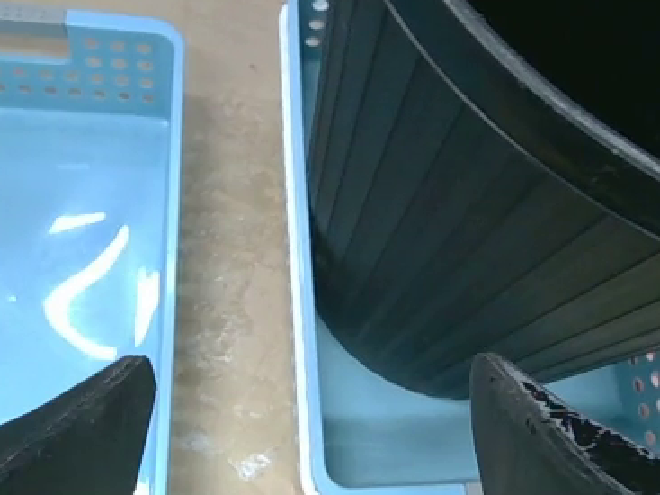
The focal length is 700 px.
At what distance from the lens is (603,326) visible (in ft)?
0.71

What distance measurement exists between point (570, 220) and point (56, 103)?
371mm

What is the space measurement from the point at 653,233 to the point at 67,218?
1.205 ft

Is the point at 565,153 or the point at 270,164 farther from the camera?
the point at 270,164

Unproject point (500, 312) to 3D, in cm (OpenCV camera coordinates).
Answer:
(5.8, 2.2, 23.7)

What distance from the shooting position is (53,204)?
1.417 ft

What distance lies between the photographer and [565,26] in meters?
0.33

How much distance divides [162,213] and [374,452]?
196 millimetres

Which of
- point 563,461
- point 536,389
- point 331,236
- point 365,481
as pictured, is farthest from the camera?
point 365,481

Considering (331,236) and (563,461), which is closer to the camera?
(563,461)

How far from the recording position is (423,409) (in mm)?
393

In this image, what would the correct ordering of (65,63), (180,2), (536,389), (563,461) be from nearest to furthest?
(563,461) < (536,389) < (65,63) < (180,2)

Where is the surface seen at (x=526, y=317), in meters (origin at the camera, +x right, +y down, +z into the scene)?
(0.065, 0.023, 0.231)

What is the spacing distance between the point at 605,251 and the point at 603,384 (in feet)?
0.89

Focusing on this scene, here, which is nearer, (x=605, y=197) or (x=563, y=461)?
(x=563, y=461)

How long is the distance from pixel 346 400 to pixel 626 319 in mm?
207

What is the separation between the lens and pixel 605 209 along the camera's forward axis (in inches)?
5.74

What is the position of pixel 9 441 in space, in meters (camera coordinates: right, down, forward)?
(-0.043, 0.026, 0.095)

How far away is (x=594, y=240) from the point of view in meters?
0.17

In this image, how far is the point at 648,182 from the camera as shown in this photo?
0.13 meters

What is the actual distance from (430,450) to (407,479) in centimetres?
2.3

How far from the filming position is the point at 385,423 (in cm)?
38.6

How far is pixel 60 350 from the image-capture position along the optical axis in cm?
40.0
